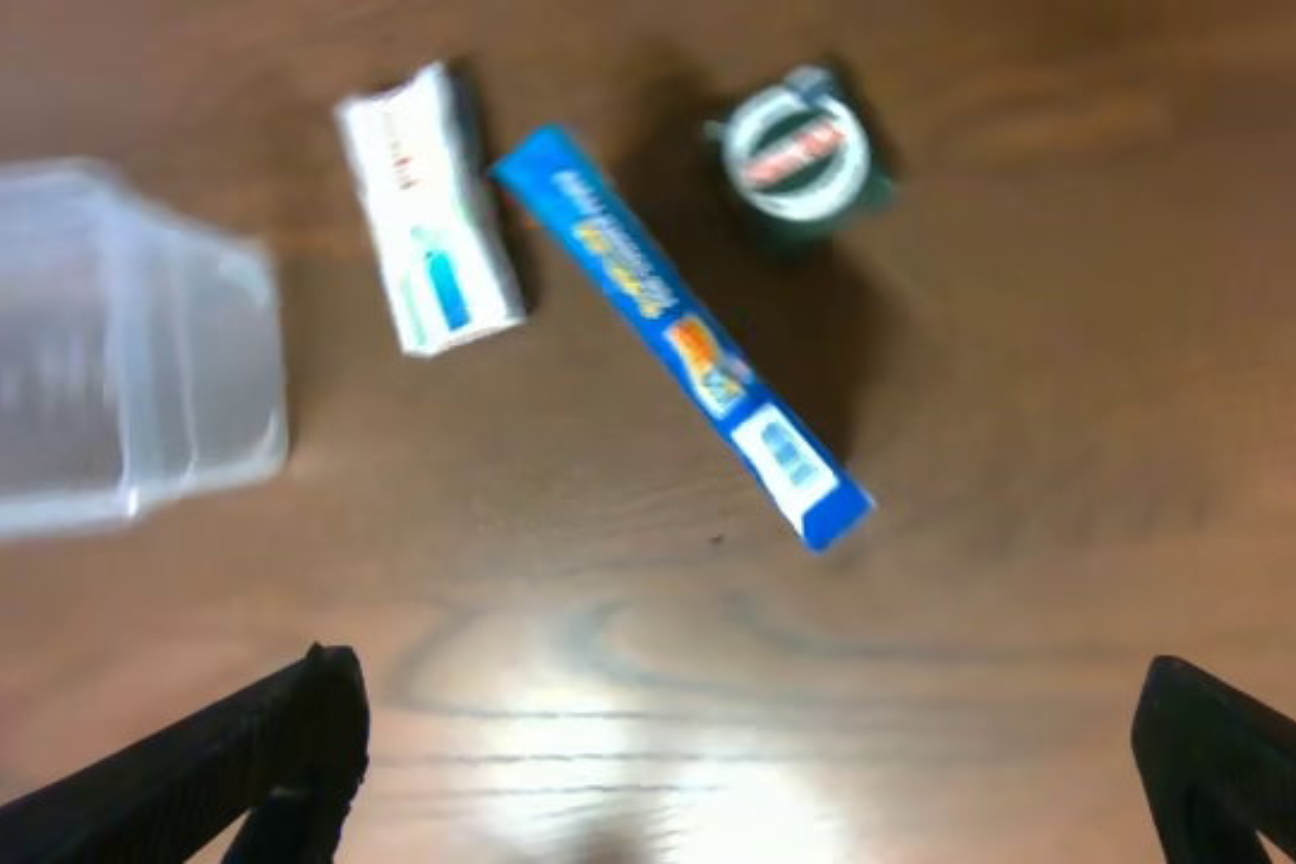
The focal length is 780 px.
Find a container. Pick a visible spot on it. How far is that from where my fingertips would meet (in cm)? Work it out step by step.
Where the fingertips would meet: pixel (747, 714), depth ≈ 9.5 cm
Container: pixel (135, 325), depth ≈ 28.6 cm
Forward = object depth - fingertip depth = 28.6 - 9.5 = 19.1 cm
Right of the fingertips ≈ -22.8 cm
Down from the fingertips ≈ -7.3 cm
Straight-line distance = sqrt(forward^2 + right^2 + down^2) = sqrt(19.1^2 + (-22.8)^2 + (-7.3)^2) = 30.6 cm
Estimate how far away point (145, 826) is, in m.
0.062
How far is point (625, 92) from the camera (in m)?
0.361
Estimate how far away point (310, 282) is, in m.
0.378
